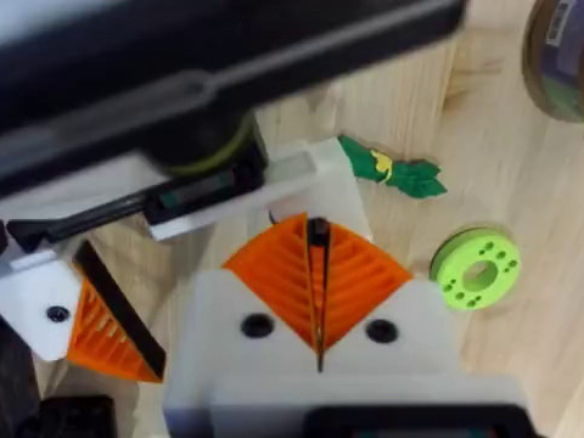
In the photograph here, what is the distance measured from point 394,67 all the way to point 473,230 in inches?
7.13

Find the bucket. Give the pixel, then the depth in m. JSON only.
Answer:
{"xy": [574, 73], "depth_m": 0.305}

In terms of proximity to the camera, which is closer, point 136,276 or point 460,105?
point 460,105

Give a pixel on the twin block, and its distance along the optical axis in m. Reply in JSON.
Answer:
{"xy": [51, 309], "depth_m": 0.217}

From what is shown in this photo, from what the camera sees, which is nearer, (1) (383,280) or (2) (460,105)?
(1) (383,280)

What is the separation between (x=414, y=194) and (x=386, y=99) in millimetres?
87

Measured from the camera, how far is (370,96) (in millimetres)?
363

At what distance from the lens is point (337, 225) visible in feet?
0.634

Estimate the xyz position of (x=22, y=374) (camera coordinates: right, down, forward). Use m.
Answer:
(-0.916, 0.529, 1.552)

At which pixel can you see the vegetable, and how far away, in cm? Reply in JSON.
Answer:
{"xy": [397, 172], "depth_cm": 37.9}

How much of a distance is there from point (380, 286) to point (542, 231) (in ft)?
1.282

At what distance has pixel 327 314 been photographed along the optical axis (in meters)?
0.125

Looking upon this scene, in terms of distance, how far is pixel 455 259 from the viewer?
42.3 centimetres

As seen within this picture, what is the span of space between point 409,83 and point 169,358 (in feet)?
1.155

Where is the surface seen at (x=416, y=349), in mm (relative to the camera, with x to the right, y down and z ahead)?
(30, 32, 108)

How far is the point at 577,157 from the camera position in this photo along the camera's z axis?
41.4 cm

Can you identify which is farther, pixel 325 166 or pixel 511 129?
pixel 511 129

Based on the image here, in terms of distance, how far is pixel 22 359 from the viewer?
1.523 m

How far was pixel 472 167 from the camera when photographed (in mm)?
404

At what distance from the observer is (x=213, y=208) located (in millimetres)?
197
